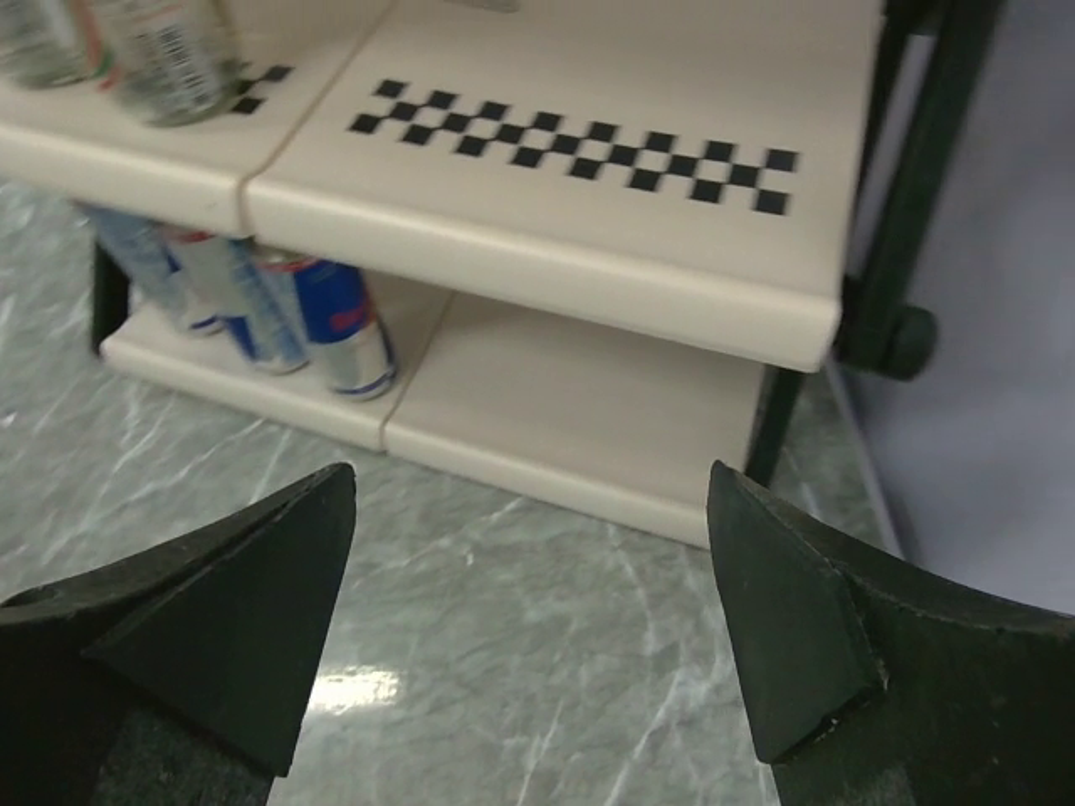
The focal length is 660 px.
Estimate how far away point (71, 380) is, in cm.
49.6
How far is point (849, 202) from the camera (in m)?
0.245
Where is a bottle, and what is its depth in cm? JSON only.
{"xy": [177, 51], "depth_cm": 26.4}
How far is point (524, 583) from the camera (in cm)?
40.6
